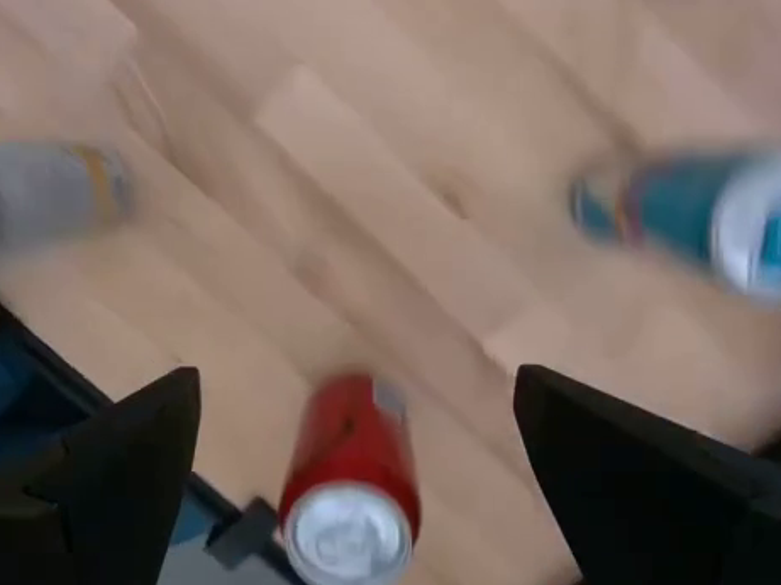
Operator: Measuring each object's horizontal distance from the right edge of the image, which is farther, the blue can @ (741, 221) or the red can @ (348, 475)?
Robot: the red can
Operator: After a 90-degree counterclockwise rotation of the image, is the blue can @ (741, 221) positioned above or below the red can @ (348, 475)?
Robot: above
Operator: If paint floods the photo upward from the bottom, does the blue can @ (741, 221) stay clear of it longer than the red can @ (348, 475)?
Robot: yes
